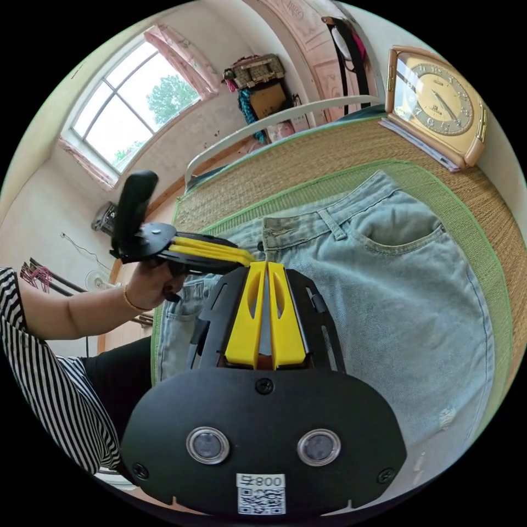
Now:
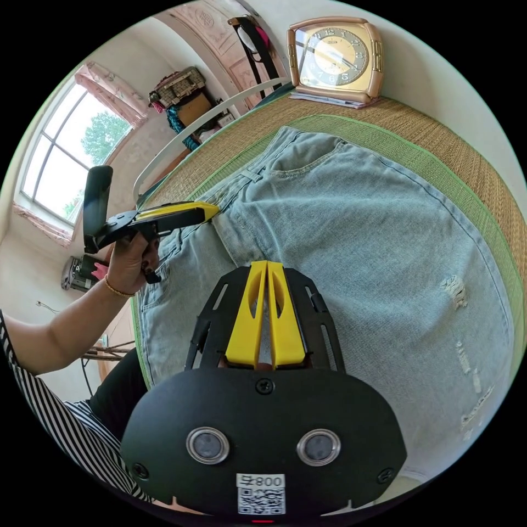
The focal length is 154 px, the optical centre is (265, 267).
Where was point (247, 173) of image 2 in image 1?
[326, 216]
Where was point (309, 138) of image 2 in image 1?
[409, 203]
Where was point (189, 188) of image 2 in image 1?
[250, 195]
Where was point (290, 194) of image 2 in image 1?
[372, 274]
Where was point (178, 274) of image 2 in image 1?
hidden
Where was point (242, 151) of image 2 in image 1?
[322, 177]
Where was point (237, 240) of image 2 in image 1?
hidden
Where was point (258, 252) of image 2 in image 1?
hidden
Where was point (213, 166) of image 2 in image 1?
[283, 180]
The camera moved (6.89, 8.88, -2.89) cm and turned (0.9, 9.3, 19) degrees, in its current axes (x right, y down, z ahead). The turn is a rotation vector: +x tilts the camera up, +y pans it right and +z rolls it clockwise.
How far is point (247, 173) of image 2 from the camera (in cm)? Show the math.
Same point in image 1: (326, 216)
Lens distortion: too large to triangulate
Estimated depth ≈ 28.2 cm
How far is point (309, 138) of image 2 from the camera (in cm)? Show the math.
Same point in image 1: (409, 203)
Lens distortion: too large to triangulate
Estimated depth ≈ 23.2 cm
